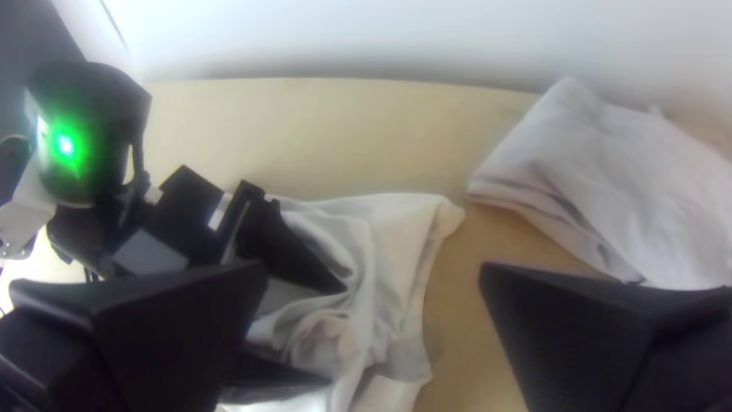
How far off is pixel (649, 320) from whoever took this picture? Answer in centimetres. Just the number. 3.9
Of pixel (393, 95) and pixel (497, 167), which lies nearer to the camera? pixel (497, 167)
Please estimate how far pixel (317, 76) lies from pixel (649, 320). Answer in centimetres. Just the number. 77.6
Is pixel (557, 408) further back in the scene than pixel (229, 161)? No
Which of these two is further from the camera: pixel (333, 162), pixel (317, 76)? pixel (317, 76)
